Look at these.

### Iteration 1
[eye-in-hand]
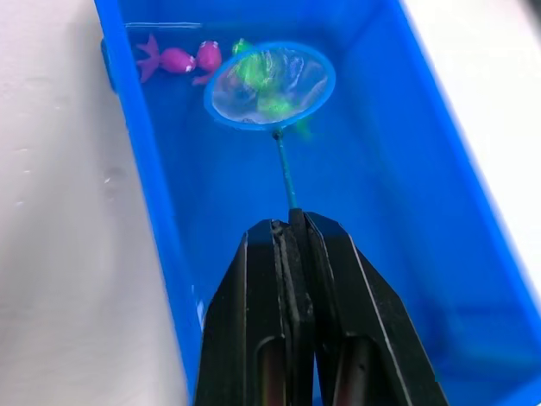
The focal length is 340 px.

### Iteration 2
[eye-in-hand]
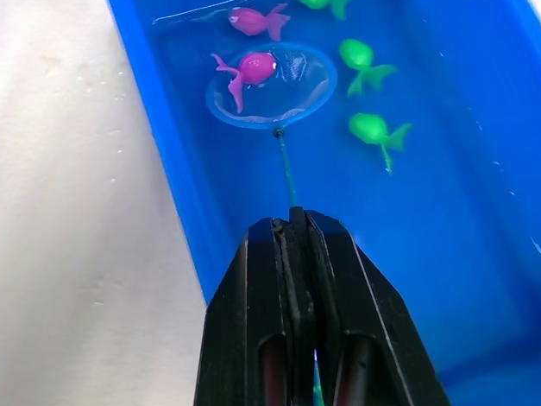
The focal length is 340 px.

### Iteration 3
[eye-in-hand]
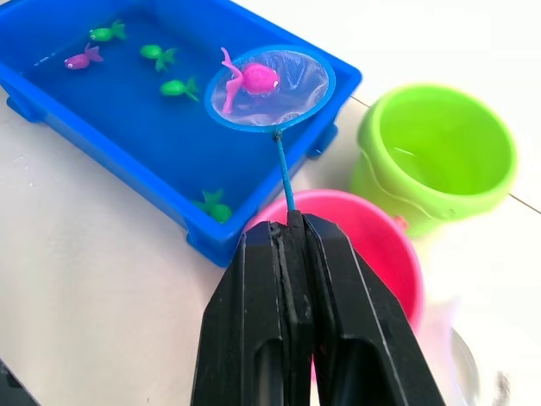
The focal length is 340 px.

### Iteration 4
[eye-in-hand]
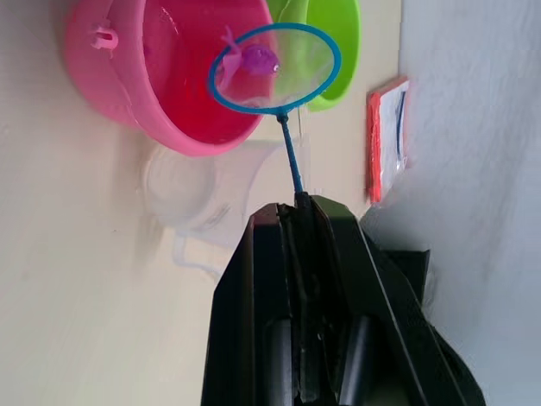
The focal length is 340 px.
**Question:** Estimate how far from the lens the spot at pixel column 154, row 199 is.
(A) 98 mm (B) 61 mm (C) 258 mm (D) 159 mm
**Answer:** C

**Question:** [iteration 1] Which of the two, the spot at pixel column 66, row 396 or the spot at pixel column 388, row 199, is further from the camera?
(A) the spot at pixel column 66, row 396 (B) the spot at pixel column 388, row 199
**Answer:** B

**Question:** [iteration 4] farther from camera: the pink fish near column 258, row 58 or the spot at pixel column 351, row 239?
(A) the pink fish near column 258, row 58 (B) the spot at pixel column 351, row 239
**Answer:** A

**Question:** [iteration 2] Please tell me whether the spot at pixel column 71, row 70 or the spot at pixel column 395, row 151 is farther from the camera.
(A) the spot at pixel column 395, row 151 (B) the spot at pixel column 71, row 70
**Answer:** B

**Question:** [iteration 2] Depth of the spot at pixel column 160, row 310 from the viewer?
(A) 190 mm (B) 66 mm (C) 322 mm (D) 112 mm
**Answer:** A

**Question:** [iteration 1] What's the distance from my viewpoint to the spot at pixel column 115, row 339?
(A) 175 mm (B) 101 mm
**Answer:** A

